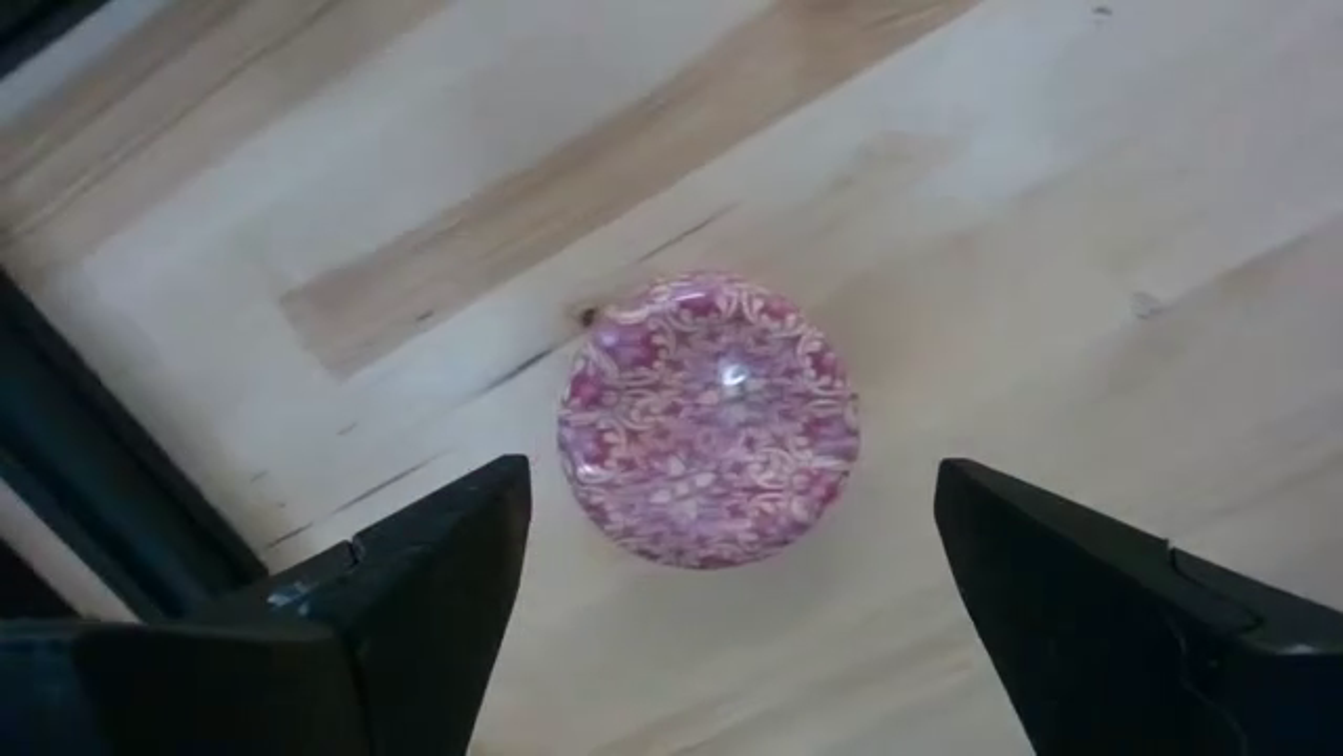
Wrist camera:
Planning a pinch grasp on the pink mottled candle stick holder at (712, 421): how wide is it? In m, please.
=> 0.060 meters.
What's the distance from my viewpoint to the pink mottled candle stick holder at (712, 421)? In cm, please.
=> 14.0 centimeters.
